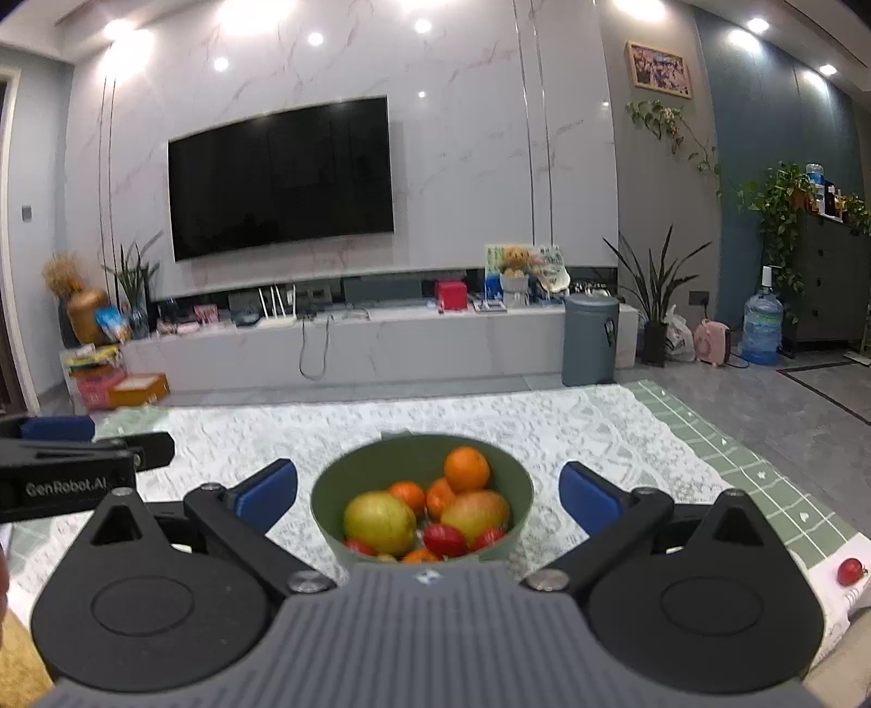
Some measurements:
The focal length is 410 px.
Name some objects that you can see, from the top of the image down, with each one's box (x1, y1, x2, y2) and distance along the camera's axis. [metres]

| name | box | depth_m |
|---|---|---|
| framed picture | [627, 41, 692, 99] | 1.664 |
| black flat-screen television | [169, 97, 394, 260] | 1.783 |
| potted snake plant | [605, 225, 712, 366] | 1.902 |
| blue water jug | [741, 266, 783, 365] | 1.823 |
| red box | [436, 281, 468, 310] | 1.957 |
| gray trash can | [562, 294, 619, 386] | 1.636 |
| pink heater | [694, 319, 731, 365] | 1.882 |
| green bowl | [311, 434, 533, 568] | 0.439 |
| orange fruit | [444, 446, 490, 493] | 0.389 |
| orange fruit | [426, 478, 455, 522] | 0.404 |
| orange fruit | [388, 481, 426, 517] | 0.410 |
| red fruit | [422, 524, 467, 558] | 0.323 |
| red fruit | [470, 528, 506, 552] | 0.322 |
| orange fruit | [401, 548, 441, 564] | 0.323 |

